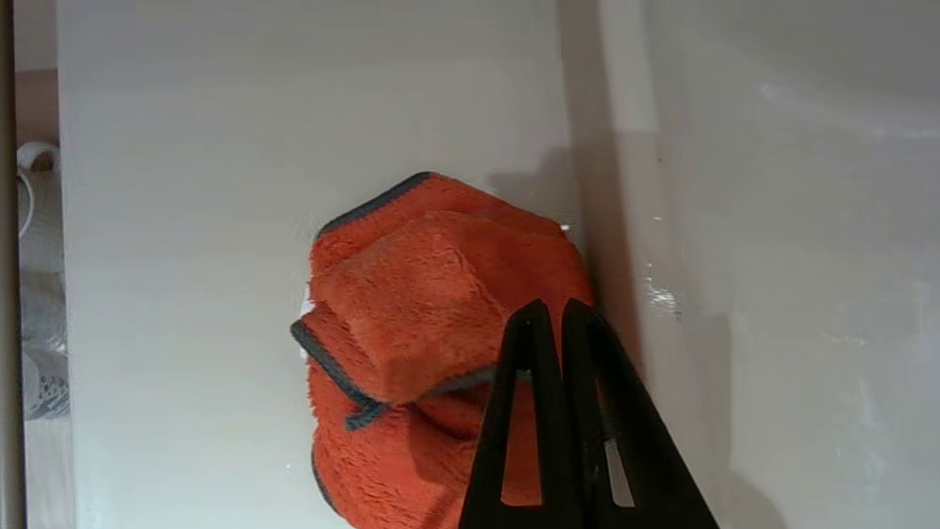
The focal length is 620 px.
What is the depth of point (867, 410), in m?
0.291
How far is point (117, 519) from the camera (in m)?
0.237
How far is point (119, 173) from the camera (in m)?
0.253
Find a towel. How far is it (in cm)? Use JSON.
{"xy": [436, 257], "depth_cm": 18.9}
